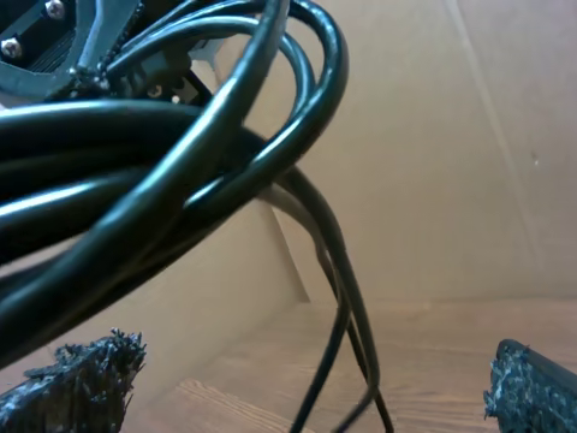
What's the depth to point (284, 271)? 1.133 metres
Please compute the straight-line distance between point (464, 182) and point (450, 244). 0.128 metres
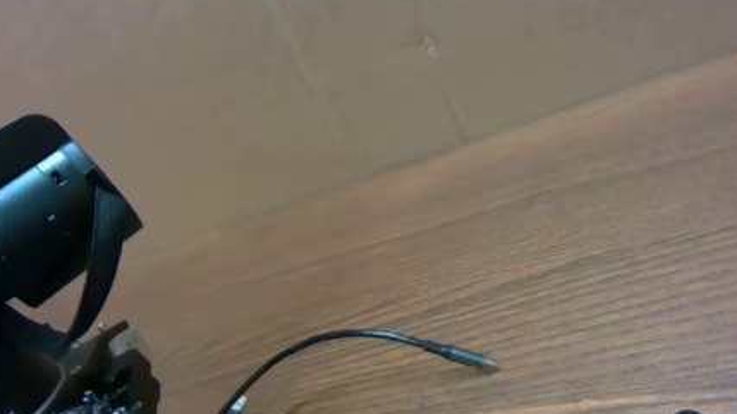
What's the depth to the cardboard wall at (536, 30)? 0.552 metres
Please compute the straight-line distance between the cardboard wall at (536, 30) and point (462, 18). 0.074 metres
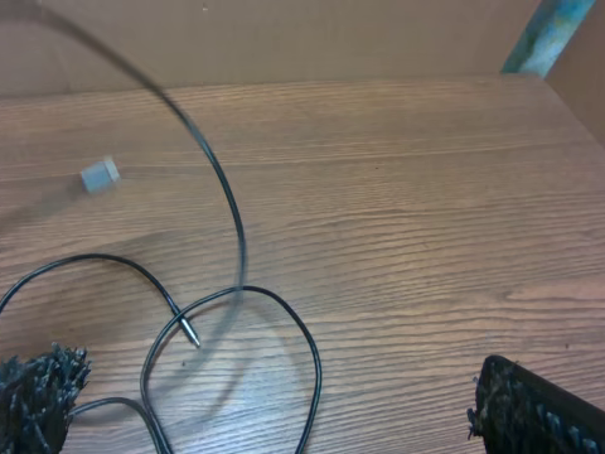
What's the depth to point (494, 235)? 0.482 metres
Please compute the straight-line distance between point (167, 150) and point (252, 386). 0.310 metres
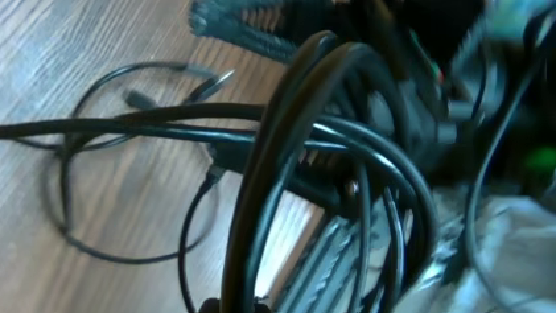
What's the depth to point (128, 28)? 0.365 metres
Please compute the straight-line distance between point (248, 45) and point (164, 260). 0.228 metres
